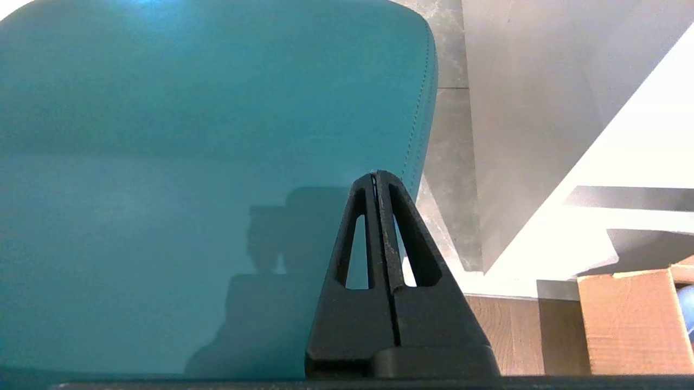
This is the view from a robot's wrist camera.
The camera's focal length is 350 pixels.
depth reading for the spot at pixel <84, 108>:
229 mm
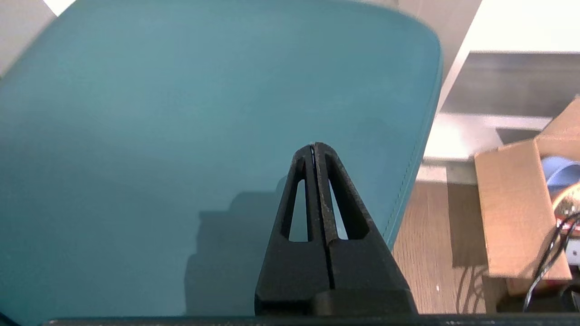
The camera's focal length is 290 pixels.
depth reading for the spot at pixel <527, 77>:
861 mm
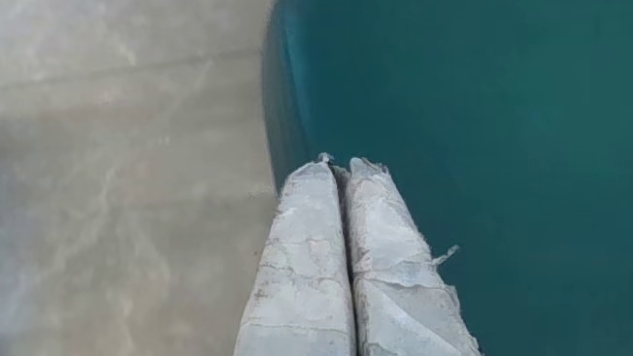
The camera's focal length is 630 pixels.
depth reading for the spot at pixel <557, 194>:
240 mm
